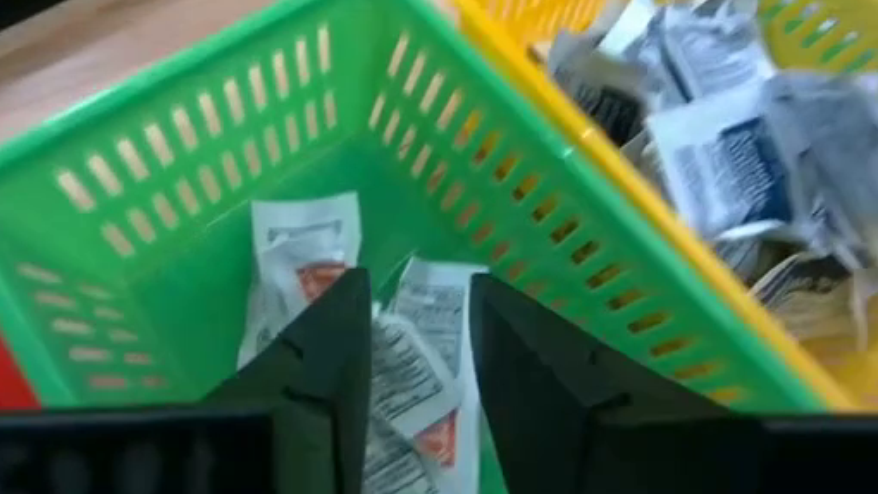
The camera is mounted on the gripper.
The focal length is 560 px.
Operator: Robot, how far are your fingertips from the basket at (209,271) (m)? No need to be exact. Leave out the unit.
Robot: 0.08
